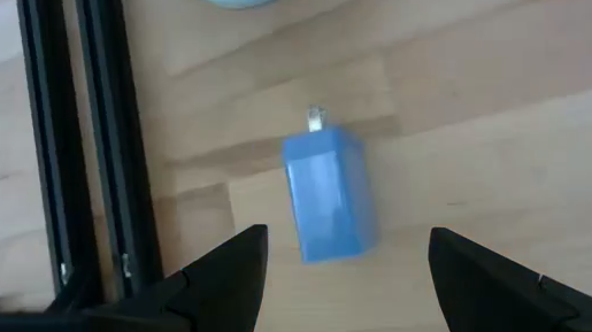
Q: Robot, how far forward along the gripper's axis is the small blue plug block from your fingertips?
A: 46 mm.
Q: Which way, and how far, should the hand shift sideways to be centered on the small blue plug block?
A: 3 mm to the left.
